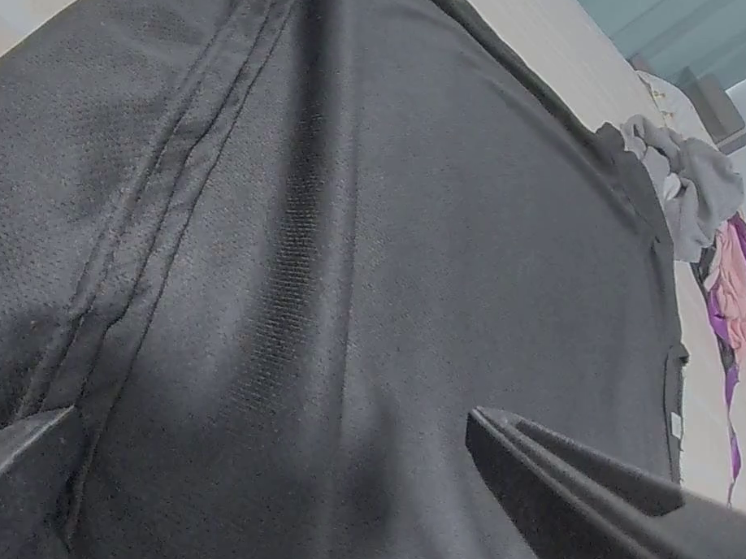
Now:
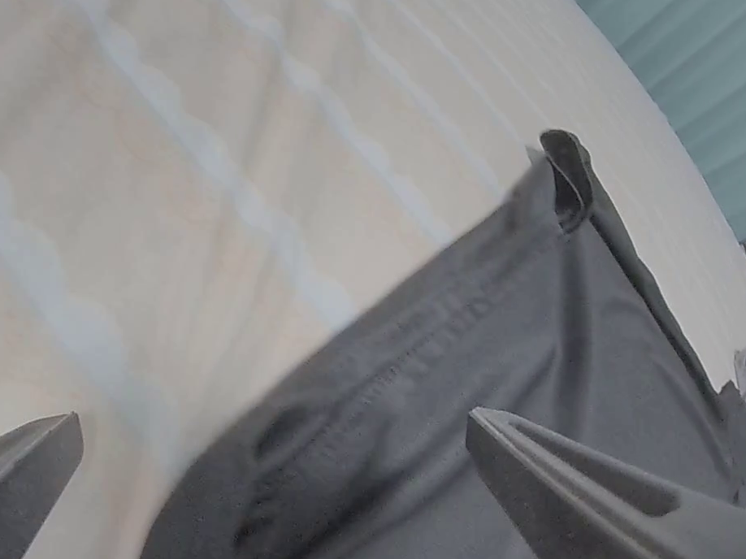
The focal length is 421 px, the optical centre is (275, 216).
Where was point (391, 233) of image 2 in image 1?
out of view
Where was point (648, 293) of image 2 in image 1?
[460, 16]
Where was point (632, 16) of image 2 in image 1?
out of view
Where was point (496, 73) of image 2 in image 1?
out of view
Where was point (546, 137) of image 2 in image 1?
out of view
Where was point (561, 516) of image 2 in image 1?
on the gripper
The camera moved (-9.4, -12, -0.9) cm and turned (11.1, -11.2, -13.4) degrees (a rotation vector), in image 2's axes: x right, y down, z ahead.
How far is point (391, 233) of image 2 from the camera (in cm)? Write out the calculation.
Same point in image 1: out of view, so can't triangulate
Depth ~ 18.3 cm
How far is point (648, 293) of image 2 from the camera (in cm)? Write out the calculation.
Same point in image 1: (460, 16)
Lens distortion: too large to triangulate
Depth ~ 28.0 cm
